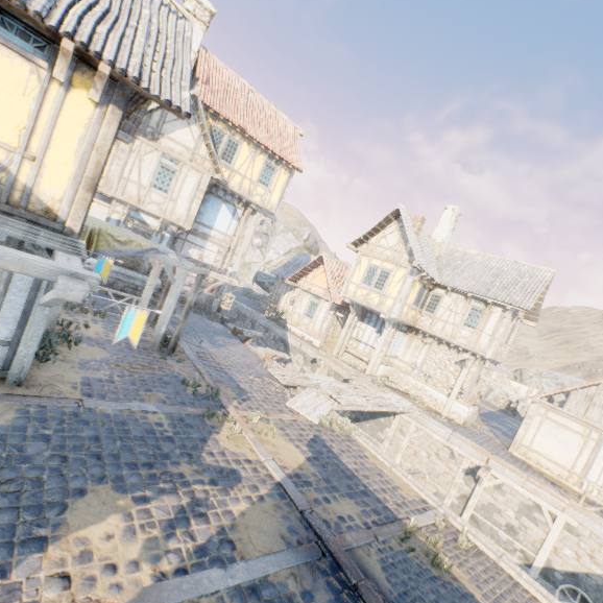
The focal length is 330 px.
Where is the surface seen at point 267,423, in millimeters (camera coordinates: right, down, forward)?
(-906, 3272, 8931)

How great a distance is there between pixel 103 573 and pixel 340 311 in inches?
836

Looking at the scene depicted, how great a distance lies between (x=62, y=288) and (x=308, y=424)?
309 inches

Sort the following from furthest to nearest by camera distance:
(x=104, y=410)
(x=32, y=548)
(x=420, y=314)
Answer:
(x=420, y=314) > (x=104, y=410) > (x=32, y=548)

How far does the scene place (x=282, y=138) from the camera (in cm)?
2050

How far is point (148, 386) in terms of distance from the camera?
8.28 meters

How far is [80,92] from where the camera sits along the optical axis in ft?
19.3

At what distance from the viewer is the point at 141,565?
3.95m

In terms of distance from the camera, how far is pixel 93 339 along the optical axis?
9655mm

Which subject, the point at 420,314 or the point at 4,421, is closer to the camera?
the point at 4,421

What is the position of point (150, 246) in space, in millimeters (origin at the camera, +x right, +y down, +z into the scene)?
(-4280, -1554, 9656)

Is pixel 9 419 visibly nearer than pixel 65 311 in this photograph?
Yes

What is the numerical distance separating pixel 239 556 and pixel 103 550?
1.72 m

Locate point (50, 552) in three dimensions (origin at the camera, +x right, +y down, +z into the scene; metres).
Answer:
(-2.79, 2.79, 3.72)

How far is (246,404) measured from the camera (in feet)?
31.4

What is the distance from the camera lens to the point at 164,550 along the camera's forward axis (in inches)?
168

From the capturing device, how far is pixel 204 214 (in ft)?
62.3

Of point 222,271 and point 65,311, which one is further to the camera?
point 222,271

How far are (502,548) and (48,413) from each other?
16712mm

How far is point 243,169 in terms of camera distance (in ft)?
61.9

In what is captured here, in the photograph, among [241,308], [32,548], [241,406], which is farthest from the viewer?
[241,308]

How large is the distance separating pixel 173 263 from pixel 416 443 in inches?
552

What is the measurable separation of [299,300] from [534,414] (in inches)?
639
